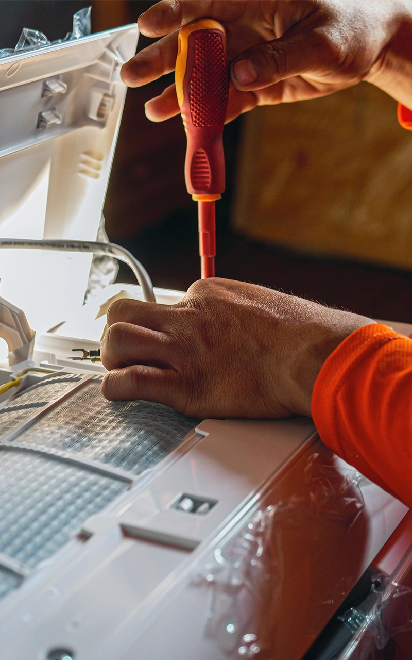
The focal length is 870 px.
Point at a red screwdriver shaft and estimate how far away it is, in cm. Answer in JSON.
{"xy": [207, 238], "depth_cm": 48.5}
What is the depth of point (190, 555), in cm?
31.1
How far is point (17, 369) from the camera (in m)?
0.440
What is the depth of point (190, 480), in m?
0.343
